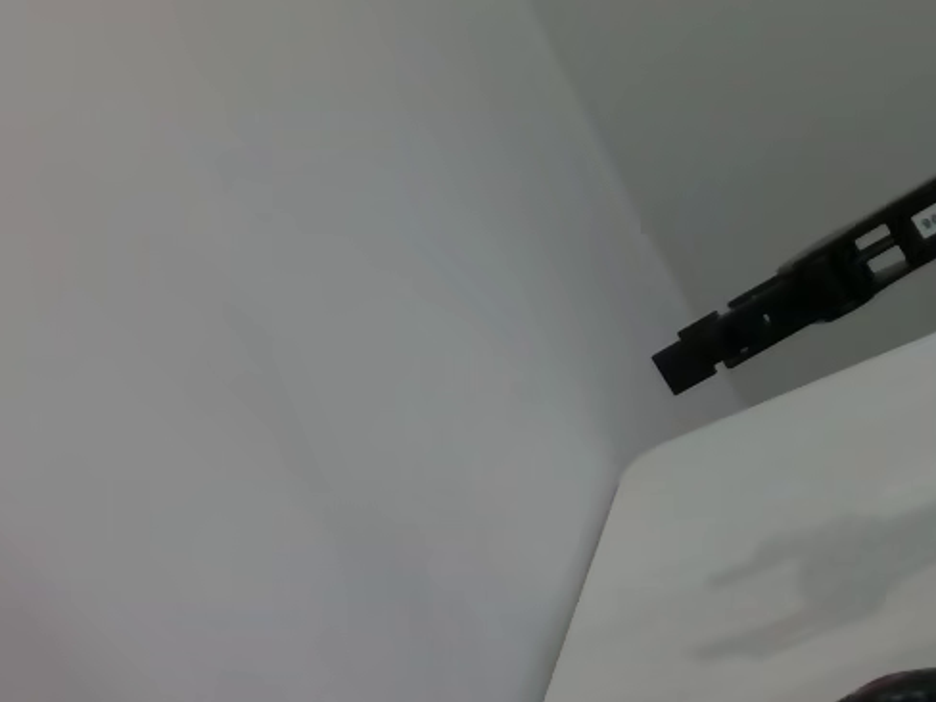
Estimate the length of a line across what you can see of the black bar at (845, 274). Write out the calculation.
Actual size ≈ 2.9 cm
Opposite edges: (825, 239), (863, 303)
Apparent size = √((863 − 825)² + (303 − 239)²) = 74 px
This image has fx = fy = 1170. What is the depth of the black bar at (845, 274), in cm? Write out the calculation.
Depth = focal length × actual size / apparent size = 1170 × 2.9 / 74 = 45.9 cm
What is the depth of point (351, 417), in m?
0.533
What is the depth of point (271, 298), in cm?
50.8
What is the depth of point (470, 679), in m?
0.554
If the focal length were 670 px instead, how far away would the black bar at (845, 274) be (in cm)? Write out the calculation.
Depth = focal length × actual size / apparent size = 670 × 2.9 / 74 = 26.3 cm
